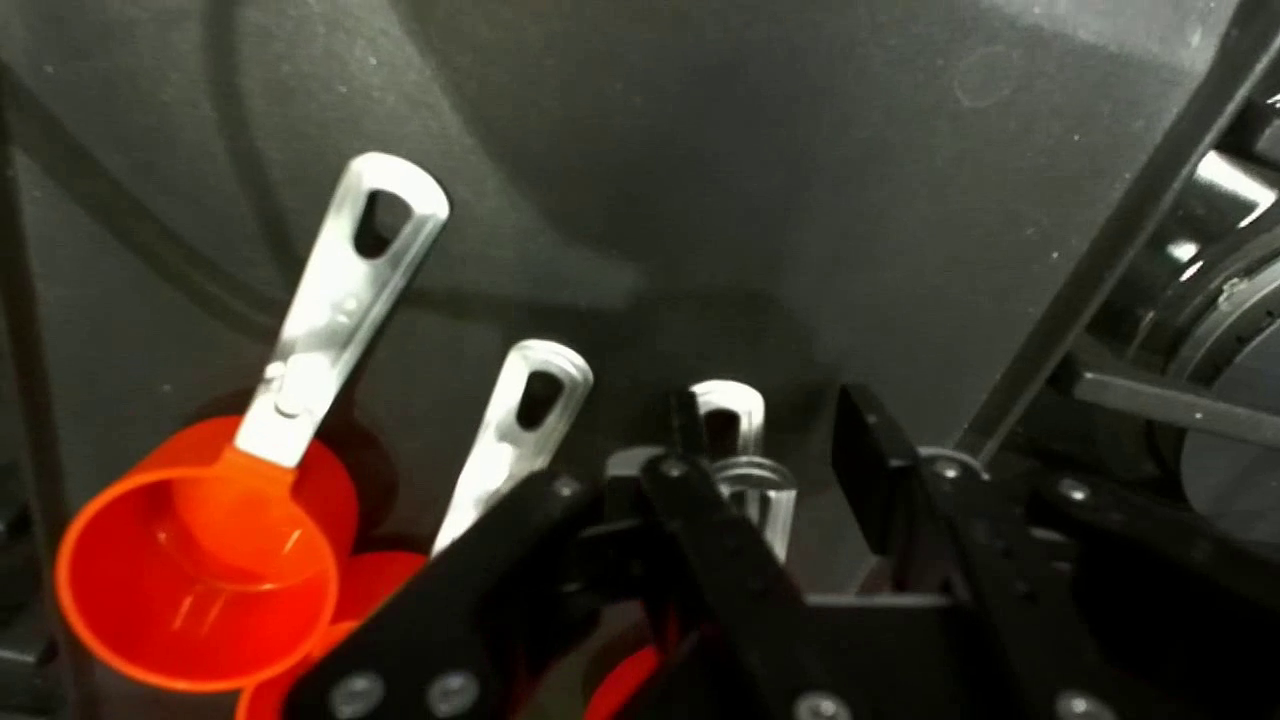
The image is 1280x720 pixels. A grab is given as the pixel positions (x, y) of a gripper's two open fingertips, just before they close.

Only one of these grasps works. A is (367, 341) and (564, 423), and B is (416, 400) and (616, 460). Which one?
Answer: B

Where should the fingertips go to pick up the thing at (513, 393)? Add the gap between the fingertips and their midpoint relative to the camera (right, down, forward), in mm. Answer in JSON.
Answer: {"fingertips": [[435, 402], [599, 458]], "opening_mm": 42, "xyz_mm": [-29, 17, 177]}

